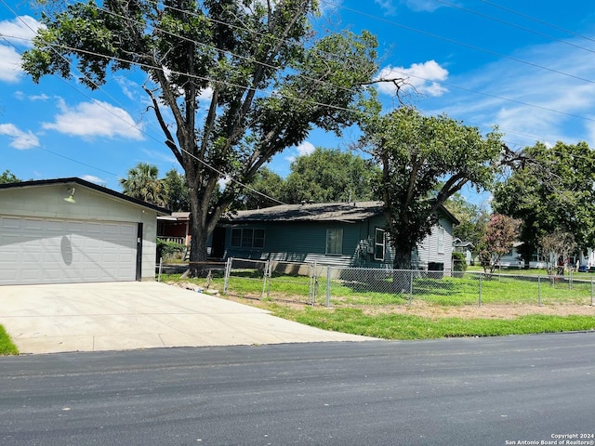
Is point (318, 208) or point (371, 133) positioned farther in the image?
point (318, 208)

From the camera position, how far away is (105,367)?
254 inches

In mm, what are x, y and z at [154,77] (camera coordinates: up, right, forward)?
(6515, -6390, 20438)

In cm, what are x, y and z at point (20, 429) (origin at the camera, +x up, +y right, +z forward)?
(-187, -250, 412)

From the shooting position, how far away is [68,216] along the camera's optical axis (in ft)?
50.9

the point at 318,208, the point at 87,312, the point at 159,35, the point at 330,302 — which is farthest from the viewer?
the point at 318,208

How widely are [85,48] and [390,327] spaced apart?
54.0 ft

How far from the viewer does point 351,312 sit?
12.9 metres

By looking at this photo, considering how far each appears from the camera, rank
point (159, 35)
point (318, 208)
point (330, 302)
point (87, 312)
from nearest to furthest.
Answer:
point (87, 312) → point (330, 302) → point (159, 35) → point (318, 208)

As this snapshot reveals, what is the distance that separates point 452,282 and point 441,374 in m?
16.9

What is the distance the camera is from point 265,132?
75.0 feet

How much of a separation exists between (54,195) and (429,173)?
1436cm

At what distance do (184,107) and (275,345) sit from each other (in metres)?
15.9

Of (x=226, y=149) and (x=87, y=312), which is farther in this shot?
(x=226, y=149)

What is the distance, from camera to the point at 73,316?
9.94 metres

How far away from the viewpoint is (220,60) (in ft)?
63.9

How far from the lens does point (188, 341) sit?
8477 mm

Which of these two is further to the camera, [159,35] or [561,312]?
[159,35]

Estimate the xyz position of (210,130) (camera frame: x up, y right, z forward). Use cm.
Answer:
(420, -394, 2070)

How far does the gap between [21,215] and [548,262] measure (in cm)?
3063

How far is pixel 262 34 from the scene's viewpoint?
2022 centimetres

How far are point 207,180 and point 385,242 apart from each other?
386 inches

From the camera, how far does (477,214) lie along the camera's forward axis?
6525 cm
